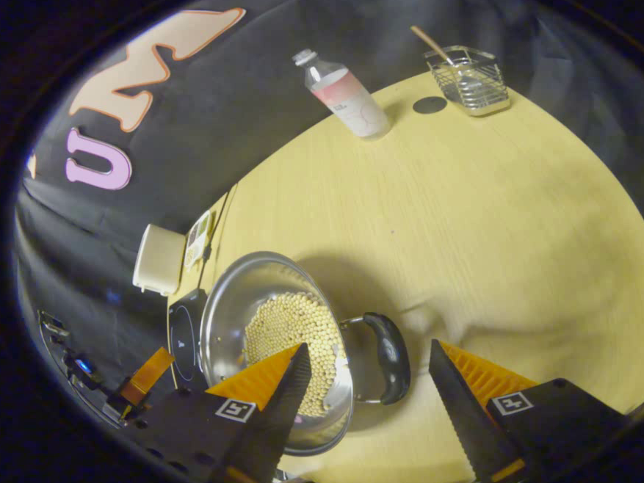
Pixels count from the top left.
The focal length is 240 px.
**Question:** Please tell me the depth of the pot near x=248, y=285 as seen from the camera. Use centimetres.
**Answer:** It's roughly 31.4cm from the lens.

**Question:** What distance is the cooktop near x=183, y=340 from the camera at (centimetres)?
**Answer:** Somewhere near 43.6cm.

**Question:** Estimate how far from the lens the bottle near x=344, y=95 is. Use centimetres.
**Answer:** About 25.3cm from the camera.

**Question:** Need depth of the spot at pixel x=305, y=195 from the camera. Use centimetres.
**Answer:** About 38.1cm from the camera.

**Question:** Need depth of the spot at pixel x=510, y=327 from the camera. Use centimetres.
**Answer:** I'd say 13.6cm.

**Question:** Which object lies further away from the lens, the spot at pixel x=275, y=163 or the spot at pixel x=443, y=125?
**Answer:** I think the spot at pixel x=275, y=163.

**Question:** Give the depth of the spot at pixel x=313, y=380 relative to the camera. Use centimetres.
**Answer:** The spot at pixel x=313, y=380 sits about 23.7cm away.

